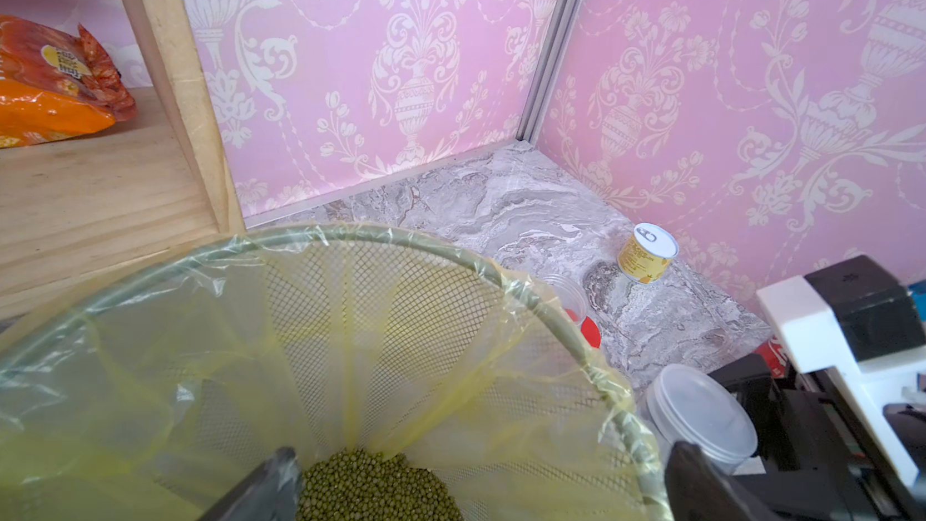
| the orange snack bag located at column 49, row 79 left-right offset from the fingertips | Left 28.7cm |
| fingertips to the yellow-bagged bin located at column 323, row 339 along approach axis | 11.2cm |
| forward fingertip travel left to the orange snack bag located at column 49, row 79 | 20.5cm |
| the yellow-bagged bin located at column 323, row 339 sideways distance from gripper | Left 9.5cm |
